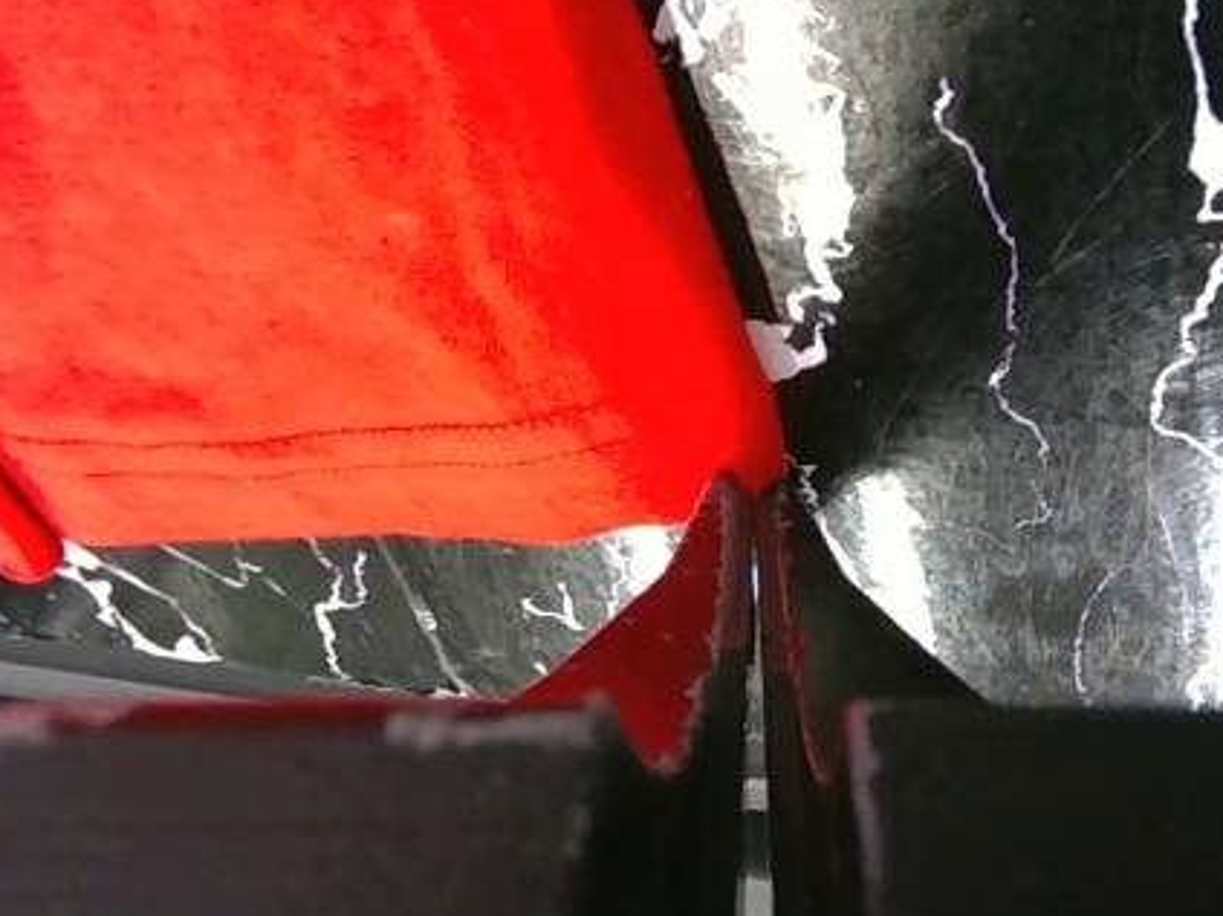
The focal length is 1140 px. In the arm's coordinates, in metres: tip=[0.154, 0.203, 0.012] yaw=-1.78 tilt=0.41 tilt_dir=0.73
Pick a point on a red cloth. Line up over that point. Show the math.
Red cloth: pixel (267, 200)
Where the gripper would land: (755, 512)
Offset right in the picture ≈ -0.061 m
Offset up in the picture ≈ 0.038 m
Picture right, in the arm's axes = (cos(yaw), sin(yaw)) = (cos(-1.78), sin(-1.78)) = (-0.208, -0.978)
Picture up, in the arm's axes = (-sin(yaw), cos(yaw)) = (0.978, -0.208)
Move = offset right × picture right + offset up × picture up = -0.061 × (-0.208, -0.978) + 0.038 × (0.978, -0.208) = (0.050, 0.052) m
New position = tip + move = (0.154, 0.203) + (0.050, 0.052) = (0.204, 0.255) m
Length of the move = √(0.050² + 0.052²) = 0.072 m
Lined up before the move (within 0.02 m)? 0.072 ≥ 0.02, so no
